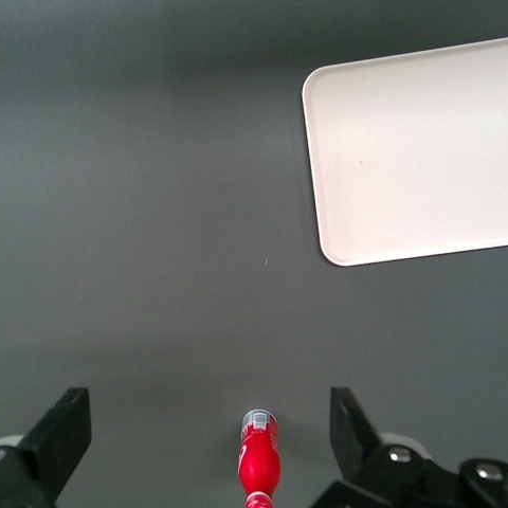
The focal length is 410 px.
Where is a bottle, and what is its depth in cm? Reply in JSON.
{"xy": [258, 459], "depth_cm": 48.3}
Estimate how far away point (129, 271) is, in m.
0.580
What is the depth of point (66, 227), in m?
0.578
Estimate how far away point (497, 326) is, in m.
0.560
